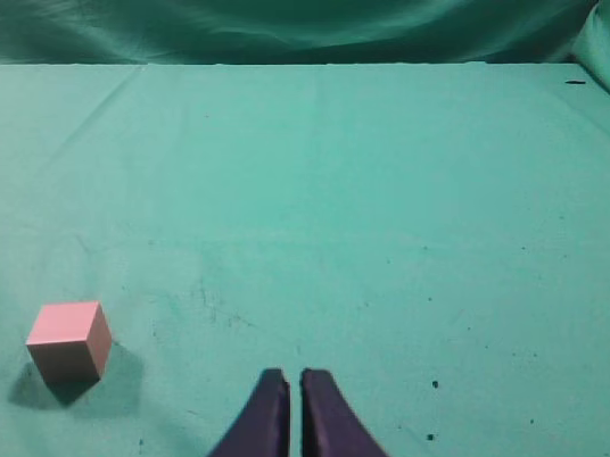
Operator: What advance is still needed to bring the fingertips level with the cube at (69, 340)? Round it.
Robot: 6 inches or so.
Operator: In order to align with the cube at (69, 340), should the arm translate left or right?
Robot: Hmm, left.
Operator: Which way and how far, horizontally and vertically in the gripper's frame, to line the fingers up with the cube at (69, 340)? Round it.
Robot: It's 4 inches to the left and 3 inches down in the gripper's frame.
